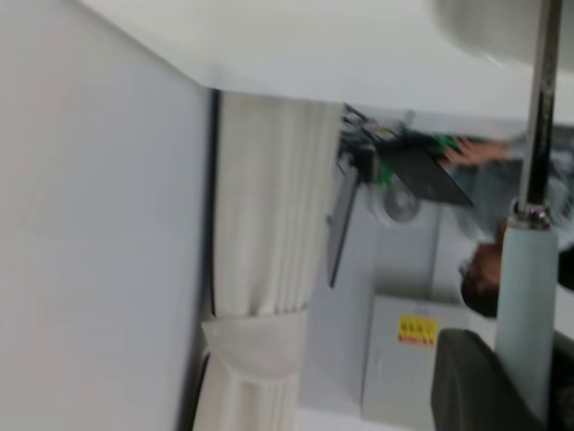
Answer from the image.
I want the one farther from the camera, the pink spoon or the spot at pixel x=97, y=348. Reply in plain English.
The camera can't see the pink spoon from here.

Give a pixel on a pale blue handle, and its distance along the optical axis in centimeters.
x=525, y=297, 11.1 centimetres

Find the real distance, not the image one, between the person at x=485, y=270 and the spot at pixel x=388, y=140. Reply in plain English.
About 59.7 centimetres apart.

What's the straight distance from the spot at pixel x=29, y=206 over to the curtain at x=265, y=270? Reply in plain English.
It's about 47.2 centimetres.

